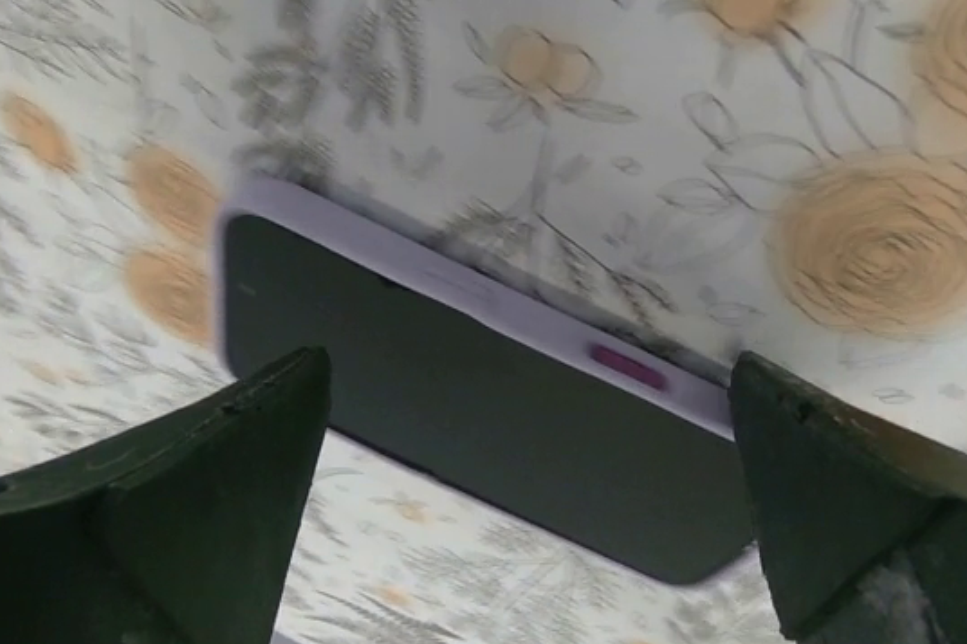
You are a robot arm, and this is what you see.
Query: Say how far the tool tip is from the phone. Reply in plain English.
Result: The gap is 2.2 cm.
